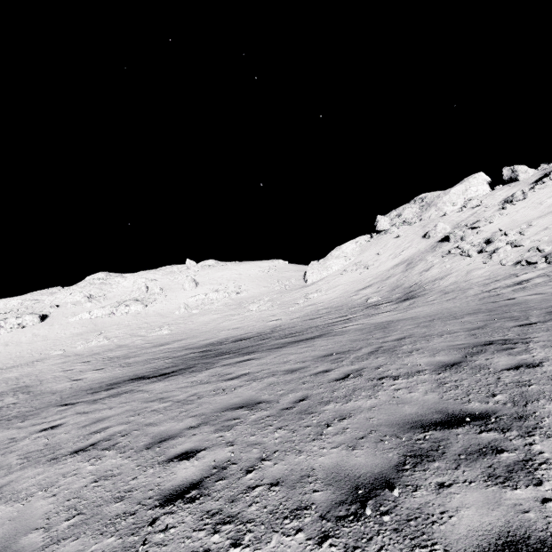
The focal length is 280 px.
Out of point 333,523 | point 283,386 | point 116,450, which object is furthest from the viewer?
point 283,386

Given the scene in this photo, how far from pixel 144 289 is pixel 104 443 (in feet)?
174

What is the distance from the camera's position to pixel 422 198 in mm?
52434

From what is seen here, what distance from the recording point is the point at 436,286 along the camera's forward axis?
2563cm

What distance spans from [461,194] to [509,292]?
33.7 meters

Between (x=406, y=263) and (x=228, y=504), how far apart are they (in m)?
37.6

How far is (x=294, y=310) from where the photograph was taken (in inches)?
1374

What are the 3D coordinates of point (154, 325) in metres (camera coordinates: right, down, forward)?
(-17.65, 7.28, 41.07)

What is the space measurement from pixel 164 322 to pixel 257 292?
51.5 feet

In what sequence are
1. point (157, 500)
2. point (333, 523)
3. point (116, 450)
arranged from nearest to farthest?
point (333, 523), point (157, 500), point (116, 450)

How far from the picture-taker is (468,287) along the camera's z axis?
841 inches

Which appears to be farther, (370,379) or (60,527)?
(370,379)

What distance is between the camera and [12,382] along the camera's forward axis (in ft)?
77.0

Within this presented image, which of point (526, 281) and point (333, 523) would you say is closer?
point (333, 523)

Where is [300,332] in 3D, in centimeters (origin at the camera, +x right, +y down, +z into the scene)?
(163, 391, 1939)

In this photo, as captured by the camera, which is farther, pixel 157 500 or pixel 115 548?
pixel 157 500

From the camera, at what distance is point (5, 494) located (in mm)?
4870

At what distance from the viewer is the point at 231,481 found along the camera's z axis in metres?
3.41

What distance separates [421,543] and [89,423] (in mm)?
9014

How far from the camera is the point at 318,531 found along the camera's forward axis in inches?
93.5

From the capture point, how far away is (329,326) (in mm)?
19554

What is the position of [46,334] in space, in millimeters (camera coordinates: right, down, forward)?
(-33374, 8604, 41178)

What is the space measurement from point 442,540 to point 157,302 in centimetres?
5334
